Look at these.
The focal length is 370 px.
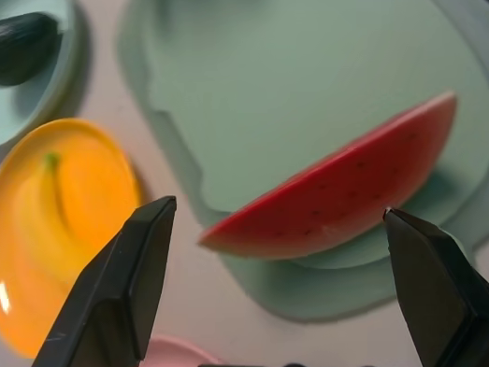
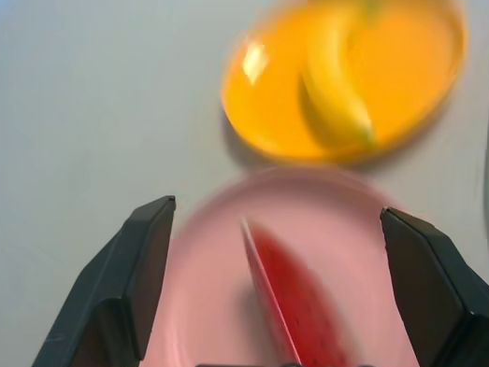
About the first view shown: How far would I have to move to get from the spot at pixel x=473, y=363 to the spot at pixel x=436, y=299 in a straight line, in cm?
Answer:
1.5
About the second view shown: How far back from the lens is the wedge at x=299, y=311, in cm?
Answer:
21.9
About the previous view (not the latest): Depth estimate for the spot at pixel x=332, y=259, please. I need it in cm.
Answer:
22.9
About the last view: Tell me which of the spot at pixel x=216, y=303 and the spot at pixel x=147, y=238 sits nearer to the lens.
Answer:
spot at pixel x=147, y=238
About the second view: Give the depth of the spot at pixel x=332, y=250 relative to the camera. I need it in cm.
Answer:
25.9
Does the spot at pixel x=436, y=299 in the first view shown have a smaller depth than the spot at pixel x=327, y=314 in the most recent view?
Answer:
Yes.
